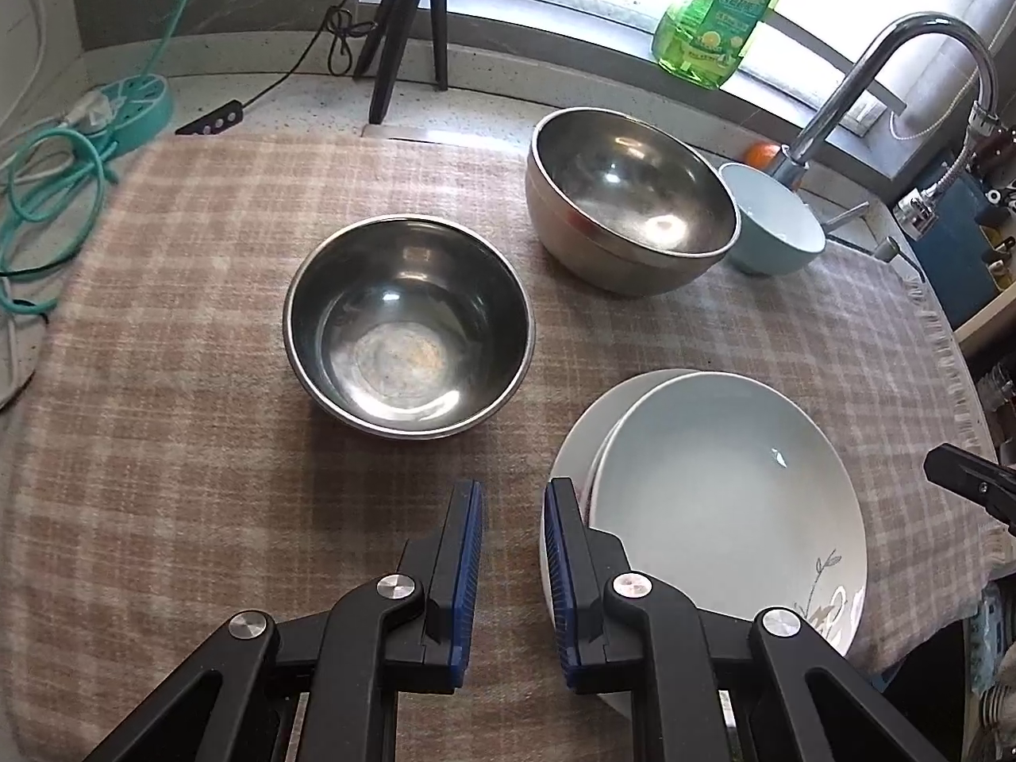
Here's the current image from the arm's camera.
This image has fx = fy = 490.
Q: If y counts upward from the bottom of the image, does min(y of the chrome faucet, y of the green soap bottle at (705, 31)) equal the y of the chrome faucet?
A: yes
Q: In a mirrored, selfie-style preview of this shot, which way from the green soap bottle at (705, 31) is the chrome faucet: right or left?
A: left
Q: A person stands opposite the camera, facing it. Is 'reach right from the green soap bottle at (705, 31)' the right advice for getting the chrome faucet?
A: no
